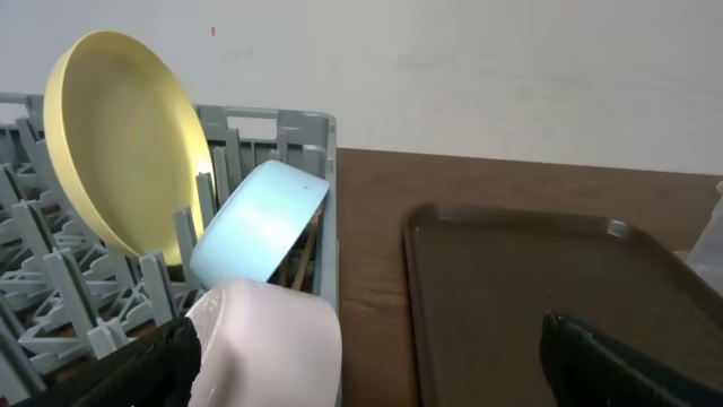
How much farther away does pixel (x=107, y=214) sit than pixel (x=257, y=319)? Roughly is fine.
10 cm more distance.
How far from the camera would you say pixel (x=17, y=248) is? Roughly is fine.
Looks like 32 cm.
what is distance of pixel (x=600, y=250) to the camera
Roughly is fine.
Its depth is about 42 cm.
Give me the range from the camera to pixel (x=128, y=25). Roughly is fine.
52 cm or so.
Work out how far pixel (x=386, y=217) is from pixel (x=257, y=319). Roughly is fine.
I'd say 30 cm.
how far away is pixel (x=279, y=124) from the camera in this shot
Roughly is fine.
Maybe 45 cm.
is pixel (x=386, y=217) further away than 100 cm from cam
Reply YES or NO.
NO
